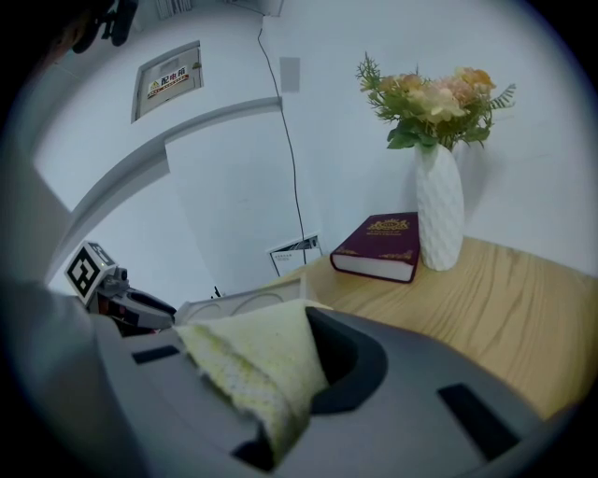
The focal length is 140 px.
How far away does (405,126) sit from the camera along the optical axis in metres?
0.133

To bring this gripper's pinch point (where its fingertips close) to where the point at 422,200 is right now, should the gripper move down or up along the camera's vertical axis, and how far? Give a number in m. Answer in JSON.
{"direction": "up", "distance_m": 0.108}

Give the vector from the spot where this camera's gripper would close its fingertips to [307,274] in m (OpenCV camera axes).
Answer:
(0.012, 0.032, 0.223)

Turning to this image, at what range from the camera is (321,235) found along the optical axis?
829 millimetres

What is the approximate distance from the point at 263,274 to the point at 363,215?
608 millimetres

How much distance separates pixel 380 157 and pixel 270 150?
1.797 feet

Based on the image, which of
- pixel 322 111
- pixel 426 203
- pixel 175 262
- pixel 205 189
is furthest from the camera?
pixel 175 262

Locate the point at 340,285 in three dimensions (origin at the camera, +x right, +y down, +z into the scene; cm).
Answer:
(6.6, 8.9, 25.6)

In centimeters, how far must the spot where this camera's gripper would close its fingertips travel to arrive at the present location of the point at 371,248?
19.3

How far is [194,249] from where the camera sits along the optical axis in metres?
0.687

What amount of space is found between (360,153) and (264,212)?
0.519m

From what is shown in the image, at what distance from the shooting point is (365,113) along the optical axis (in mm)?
326

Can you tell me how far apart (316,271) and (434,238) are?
24.4cm

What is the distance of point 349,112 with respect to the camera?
14.72 inches

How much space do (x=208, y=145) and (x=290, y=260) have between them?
0.738 metres

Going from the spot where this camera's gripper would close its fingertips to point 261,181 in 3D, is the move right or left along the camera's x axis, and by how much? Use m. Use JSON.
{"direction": "left", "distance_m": 0.222}

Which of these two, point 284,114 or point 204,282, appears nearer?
point 284,114

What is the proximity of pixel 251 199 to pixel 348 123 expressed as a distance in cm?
54.9

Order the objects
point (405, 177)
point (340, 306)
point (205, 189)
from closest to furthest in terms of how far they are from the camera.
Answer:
point (340, 306)
point (405, 177)
point (205, 189)

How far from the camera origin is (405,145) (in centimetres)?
13.9

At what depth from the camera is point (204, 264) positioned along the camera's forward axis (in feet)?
2.221

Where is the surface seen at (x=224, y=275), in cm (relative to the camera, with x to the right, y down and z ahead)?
(-45.3, 21.0, 70.9)

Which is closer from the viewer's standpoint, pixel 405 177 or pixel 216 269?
pixel 405 177

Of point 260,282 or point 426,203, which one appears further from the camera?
point 260,282

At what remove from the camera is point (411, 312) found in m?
0.149

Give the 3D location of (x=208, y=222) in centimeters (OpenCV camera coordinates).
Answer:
(-49.4, -8.1, 63.2)

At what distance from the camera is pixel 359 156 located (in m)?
0.435
